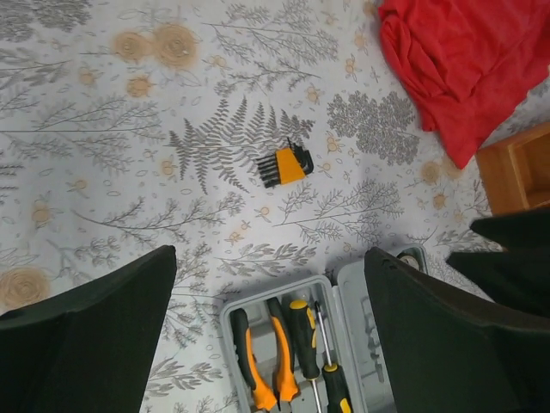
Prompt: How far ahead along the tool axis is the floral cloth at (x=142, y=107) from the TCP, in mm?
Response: Approximately 200 millimetres

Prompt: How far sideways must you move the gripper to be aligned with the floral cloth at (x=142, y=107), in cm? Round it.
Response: 13 centimetres left

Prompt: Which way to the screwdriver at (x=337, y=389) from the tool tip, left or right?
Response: Right

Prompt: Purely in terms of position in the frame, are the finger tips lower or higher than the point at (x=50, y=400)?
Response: Higher

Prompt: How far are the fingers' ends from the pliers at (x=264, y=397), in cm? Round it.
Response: Approximately 24 centimetres

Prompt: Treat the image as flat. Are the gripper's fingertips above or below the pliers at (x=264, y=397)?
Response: Above

